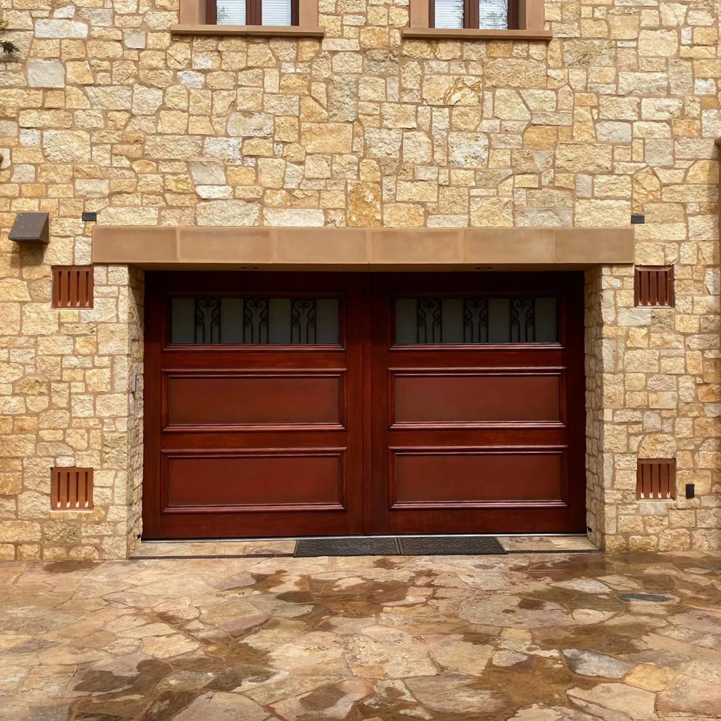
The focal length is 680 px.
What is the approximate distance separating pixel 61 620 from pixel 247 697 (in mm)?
1728

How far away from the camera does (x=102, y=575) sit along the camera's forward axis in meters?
5.39

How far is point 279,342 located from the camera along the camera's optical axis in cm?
641

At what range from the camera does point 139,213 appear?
19.2ft

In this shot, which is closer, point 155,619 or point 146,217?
point 155,619

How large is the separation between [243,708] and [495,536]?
3586mm

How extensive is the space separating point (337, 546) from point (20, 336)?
10.8 ft

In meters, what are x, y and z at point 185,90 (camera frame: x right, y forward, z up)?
(-1.52, 5.88, 2.34)

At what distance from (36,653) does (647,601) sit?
396 centimetres

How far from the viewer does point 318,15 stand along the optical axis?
5930 mm

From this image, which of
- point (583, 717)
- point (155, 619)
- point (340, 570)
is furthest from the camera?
point (340, 570)

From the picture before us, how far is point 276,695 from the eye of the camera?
11.2 ft

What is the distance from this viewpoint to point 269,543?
6.18 metres

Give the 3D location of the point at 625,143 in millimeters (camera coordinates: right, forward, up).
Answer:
(2346, 5984, 1915)

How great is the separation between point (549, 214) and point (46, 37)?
462cm

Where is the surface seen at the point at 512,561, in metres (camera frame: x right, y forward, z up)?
(1.27, 5.65, -1.68)

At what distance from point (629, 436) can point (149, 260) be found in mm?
4460

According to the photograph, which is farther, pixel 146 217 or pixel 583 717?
pixel 146 217

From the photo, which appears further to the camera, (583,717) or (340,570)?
(340,570)

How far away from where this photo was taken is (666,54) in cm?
600

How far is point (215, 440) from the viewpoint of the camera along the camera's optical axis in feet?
20.7

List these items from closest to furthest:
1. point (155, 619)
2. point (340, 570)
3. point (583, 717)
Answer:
point (583, 717), point (155, 619), point (340, 570)

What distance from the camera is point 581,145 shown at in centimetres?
598
